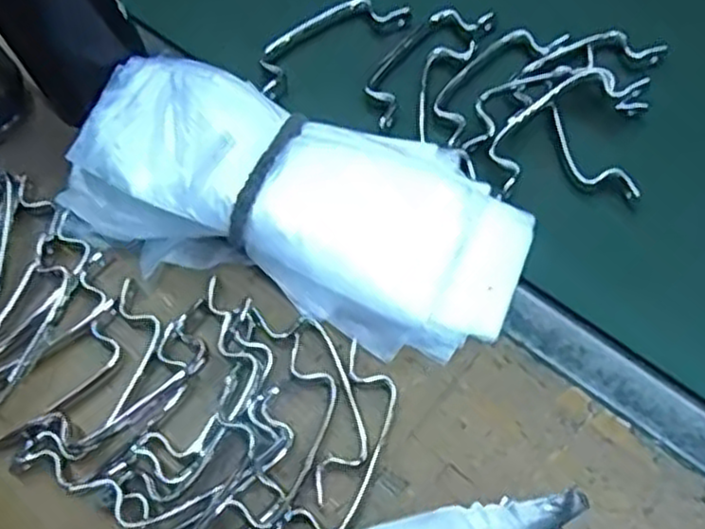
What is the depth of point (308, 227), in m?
0.438
